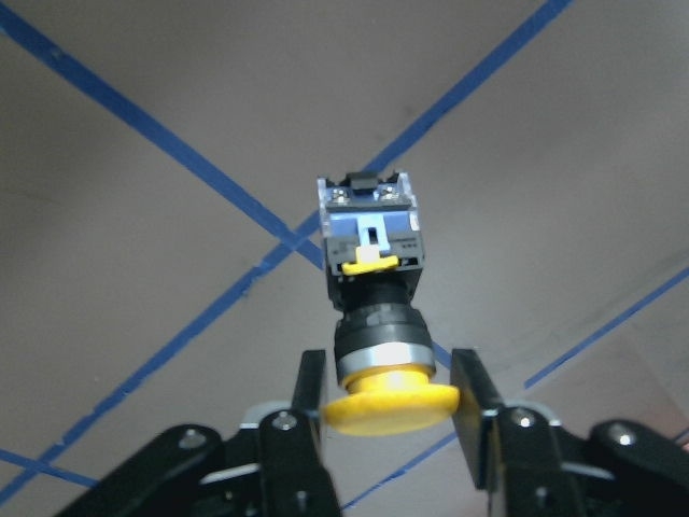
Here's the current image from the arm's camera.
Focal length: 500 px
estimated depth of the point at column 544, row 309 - 35.9 centimeters
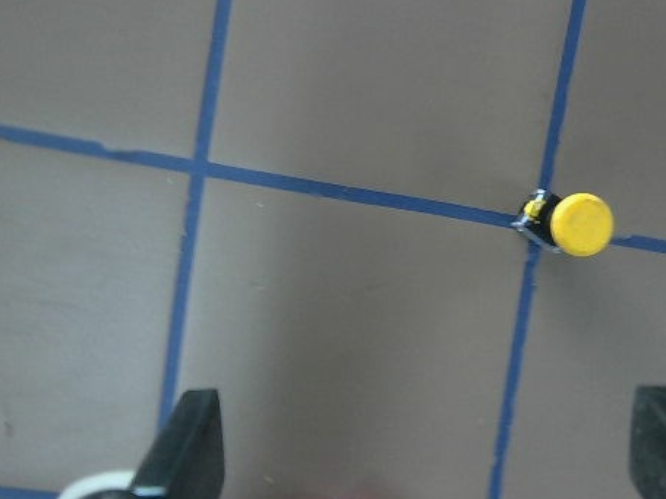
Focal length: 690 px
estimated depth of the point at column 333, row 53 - 46.3 centimeters
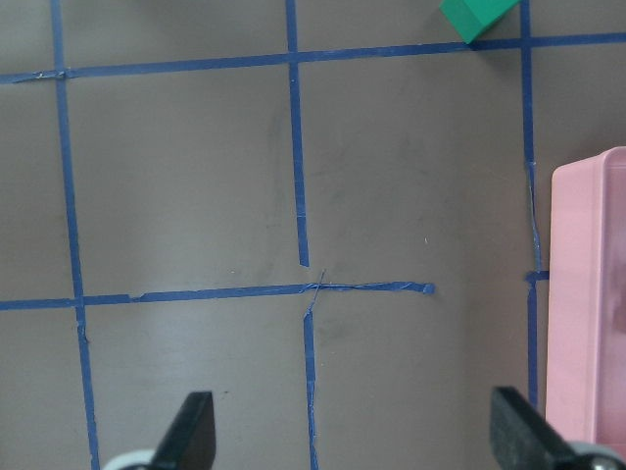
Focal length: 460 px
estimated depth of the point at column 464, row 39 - 45.3 centimeters
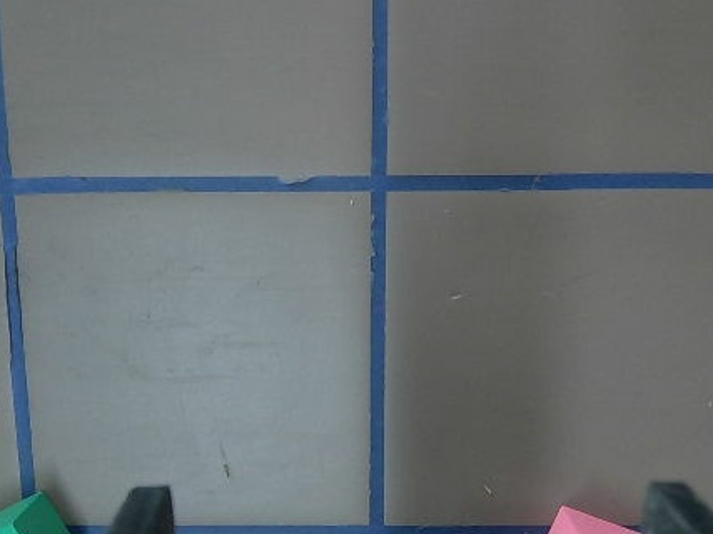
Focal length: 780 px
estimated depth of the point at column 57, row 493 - 52.4 centimeters
